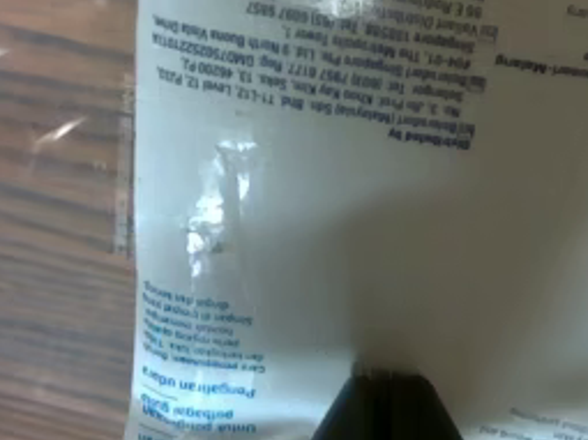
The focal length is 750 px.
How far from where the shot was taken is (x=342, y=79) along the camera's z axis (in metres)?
0.083

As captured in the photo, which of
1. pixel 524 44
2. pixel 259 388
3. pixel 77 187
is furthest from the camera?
pixel 77 187

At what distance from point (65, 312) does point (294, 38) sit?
8.9cm

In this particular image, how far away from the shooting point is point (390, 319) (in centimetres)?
9.7

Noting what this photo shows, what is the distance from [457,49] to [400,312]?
3.5 centimetres

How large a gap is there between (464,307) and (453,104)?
2.7cm

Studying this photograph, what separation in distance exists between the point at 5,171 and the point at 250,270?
0.212ft

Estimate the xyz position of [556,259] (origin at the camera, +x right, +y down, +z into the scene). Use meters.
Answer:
(0.032, 0.005, 0.090)

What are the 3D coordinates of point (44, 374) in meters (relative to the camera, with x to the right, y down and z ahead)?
(-0.048, 0.030, 0.158)

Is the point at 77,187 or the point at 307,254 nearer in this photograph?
the point at 307,254

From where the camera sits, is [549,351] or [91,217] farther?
[91,217]

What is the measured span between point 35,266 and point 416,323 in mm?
81

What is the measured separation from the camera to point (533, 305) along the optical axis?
9.3cm

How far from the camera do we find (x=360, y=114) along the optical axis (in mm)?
85

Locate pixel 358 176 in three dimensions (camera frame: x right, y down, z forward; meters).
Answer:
(0.008, -0.005, 0.089)

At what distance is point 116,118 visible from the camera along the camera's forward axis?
0.130 meters

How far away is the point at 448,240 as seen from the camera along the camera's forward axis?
9.1 cm

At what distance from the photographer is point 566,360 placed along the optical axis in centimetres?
9.6

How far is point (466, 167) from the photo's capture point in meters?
0.086

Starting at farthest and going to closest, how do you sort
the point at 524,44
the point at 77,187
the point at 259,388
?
1. the point at 77,187
2. the point at 259,388
3. the point at 524,44

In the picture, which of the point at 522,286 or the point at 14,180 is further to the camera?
the point at 14,180

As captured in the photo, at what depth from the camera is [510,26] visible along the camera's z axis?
0.077 m
